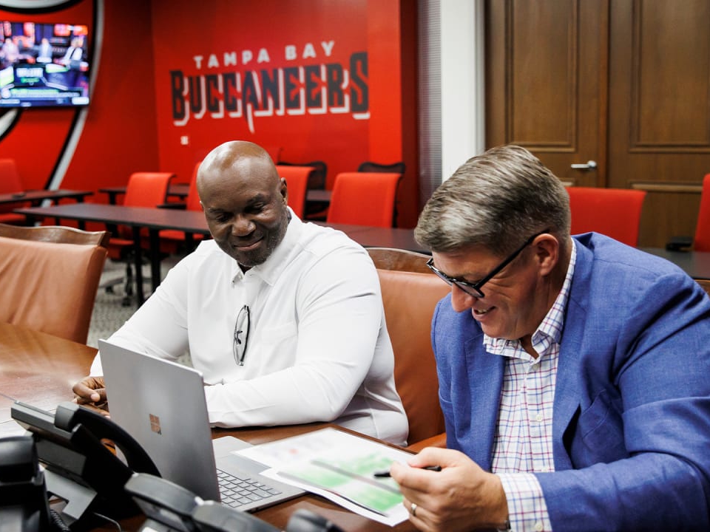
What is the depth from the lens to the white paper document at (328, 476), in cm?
137.0
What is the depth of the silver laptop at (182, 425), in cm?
126.3
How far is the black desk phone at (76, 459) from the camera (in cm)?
123.5
